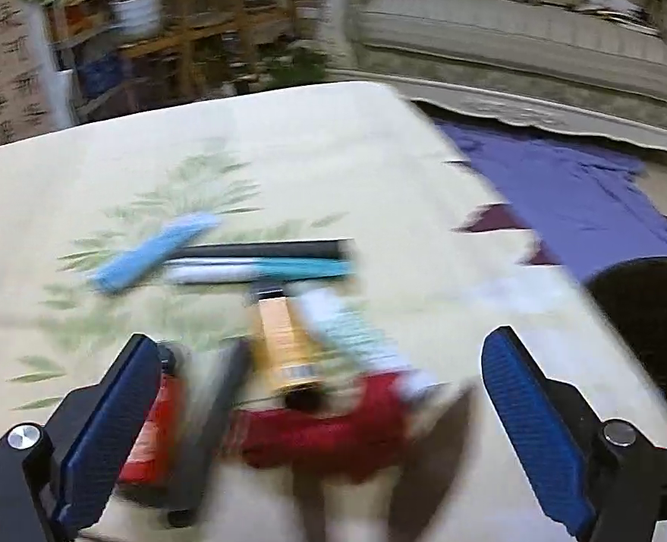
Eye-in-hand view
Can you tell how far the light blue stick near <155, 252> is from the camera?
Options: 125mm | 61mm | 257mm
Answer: 257mm
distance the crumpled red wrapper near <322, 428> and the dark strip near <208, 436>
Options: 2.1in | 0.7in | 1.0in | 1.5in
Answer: 2.1in
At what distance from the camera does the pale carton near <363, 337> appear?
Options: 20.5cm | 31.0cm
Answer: 20.5cm
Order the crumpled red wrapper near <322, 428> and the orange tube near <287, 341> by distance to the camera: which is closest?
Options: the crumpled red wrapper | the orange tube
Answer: the crumpled red wrapper
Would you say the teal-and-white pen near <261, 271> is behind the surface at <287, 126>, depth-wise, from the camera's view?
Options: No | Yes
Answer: No
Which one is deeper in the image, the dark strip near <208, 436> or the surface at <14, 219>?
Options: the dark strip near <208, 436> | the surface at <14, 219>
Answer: the surface at <14, 219>
